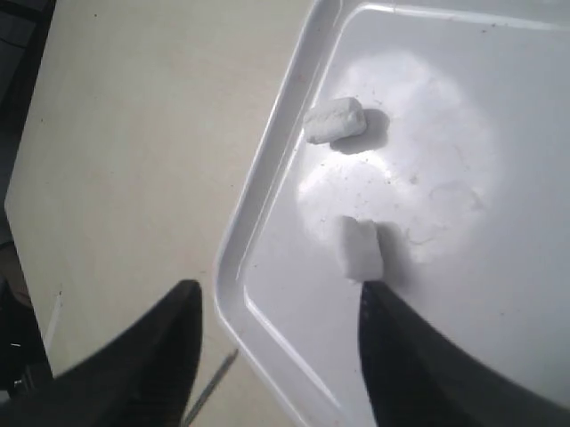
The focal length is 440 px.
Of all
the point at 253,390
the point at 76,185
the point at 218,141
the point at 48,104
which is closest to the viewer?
the point at 253,390

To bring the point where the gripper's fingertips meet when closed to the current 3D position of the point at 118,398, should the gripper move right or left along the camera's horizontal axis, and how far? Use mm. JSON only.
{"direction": "left", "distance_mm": 24}

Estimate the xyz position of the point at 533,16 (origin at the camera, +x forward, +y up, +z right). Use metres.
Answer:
(0.148, 0.060, 0.083)

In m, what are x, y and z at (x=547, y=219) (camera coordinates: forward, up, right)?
(0.136, -0.007, 0.081)

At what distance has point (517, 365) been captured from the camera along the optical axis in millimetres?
137

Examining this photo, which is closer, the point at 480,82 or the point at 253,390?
the point at 480,82

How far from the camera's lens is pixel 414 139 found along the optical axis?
176mm

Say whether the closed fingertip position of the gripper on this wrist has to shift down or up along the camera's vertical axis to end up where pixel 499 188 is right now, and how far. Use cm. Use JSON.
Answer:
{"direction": "up", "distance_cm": 3.4}

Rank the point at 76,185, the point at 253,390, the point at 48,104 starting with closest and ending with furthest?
1. the point at 253,390
2. the point at 76,185
3. the point at 48,104

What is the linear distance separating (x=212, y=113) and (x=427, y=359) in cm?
24.9

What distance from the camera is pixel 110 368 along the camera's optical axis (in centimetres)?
7.4

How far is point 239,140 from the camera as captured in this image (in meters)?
0.272

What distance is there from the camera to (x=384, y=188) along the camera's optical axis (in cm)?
18.4

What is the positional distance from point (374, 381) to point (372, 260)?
0.075 meters

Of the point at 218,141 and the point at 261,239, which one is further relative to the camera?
the point at 218,141

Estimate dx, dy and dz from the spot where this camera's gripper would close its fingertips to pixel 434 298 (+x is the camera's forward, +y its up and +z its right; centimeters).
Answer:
(4.0, -0.6, 5.5)

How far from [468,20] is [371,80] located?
0.150 ft

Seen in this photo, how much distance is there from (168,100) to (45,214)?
33.8 centimetres

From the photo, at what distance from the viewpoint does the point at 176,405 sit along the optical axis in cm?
9.7

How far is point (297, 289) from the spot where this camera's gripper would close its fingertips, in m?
0.095

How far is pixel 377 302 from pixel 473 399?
3.7cm

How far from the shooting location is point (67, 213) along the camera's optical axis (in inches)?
20.33

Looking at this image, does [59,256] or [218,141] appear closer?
[218,141]

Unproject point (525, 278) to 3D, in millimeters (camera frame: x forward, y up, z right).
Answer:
(139, -26, 75)

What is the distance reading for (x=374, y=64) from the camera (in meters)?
0.198

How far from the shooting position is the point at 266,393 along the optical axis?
0.719ft

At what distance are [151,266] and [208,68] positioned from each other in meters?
0.154
